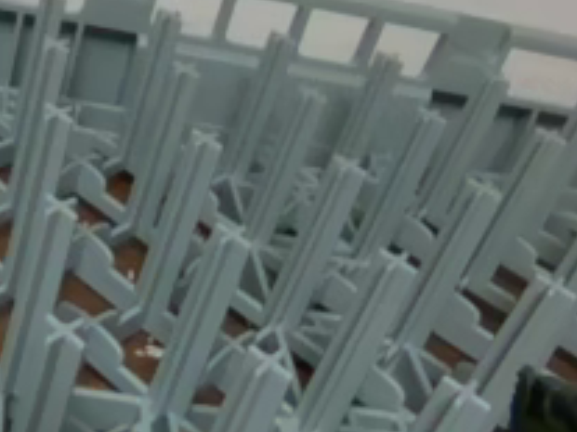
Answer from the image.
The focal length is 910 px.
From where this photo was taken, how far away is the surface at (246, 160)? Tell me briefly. Roughly 461 millimeters.
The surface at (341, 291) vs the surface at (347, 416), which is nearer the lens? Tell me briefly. the surface at (347, 416)
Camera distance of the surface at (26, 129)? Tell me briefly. Roughly 390 millimeters from the viewpoint.
